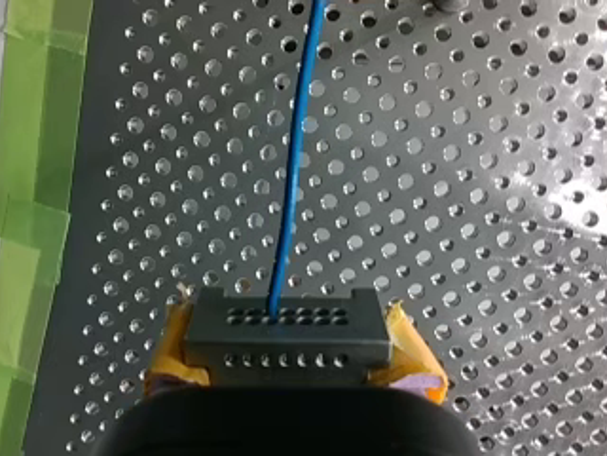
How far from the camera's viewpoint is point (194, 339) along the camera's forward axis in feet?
0.38

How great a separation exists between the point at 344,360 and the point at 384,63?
0.768 feet

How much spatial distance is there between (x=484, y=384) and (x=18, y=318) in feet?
0.95

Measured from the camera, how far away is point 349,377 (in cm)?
11.9

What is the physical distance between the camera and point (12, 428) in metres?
0.36

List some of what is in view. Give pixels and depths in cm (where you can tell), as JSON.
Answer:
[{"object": "blue cable", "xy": [293, 179]}, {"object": "connector", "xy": [289, 329], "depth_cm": 11.9}]

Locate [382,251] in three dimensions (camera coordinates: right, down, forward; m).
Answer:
(0.045, 0.014, 0.331)

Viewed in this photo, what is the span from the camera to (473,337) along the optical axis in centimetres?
33.8

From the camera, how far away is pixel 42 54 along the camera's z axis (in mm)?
331

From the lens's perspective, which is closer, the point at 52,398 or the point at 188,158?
the point at 188,158

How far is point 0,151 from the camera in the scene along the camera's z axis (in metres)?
0.34

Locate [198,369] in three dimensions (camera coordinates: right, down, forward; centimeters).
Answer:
(-2.2, 2.9, 11.7)

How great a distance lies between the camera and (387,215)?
12.92 inches

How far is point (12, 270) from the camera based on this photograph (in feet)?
1.15

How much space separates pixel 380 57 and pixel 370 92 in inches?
0.73

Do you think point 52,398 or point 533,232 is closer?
point 533,232

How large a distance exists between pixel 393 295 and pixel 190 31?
190mm
